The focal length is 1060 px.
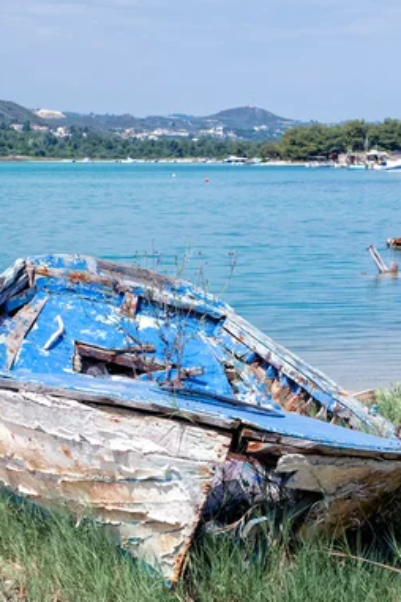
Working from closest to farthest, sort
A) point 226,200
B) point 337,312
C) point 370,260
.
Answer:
point 337,312 → point 370,260 → point 226,200

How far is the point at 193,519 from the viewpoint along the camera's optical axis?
4.52m

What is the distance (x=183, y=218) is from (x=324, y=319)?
30944mm

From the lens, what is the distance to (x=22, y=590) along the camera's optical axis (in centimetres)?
493

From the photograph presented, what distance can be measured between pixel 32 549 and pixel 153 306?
337cm

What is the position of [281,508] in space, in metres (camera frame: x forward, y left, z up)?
(4.78, -0.37, -0.94)

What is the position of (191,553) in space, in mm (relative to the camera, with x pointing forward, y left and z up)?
(4652, 38, -1115)

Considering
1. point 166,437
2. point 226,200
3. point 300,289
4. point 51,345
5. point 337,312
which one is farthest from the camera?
point 226,200

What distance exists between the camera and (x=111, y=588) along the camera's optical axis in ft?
15.2

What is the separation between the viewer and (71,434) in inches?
190

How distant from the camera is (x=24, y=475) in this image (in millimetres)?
5212

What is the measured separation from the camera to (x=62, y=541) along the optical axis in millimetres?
4929

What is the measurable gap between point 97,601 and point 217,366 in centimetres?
305

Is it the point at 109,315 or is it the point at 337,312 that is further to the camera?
the point at 337,312

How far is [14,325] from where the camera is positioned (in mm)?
7859

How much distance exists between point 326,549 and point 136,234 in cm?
3592

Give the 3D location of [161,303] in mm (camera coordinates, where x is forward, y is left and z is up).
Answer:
(8138, 297, -18)

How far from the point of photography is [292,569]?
4.54 m

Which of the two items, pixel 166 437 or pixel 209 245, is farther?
pixel 209 245

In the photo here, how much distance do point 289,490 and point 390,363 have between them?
33.6 feet

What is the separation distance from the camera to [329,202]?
67074 mm

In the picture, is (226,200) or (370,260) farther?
(226,200)

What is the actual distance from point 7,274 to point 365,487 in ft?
13.5
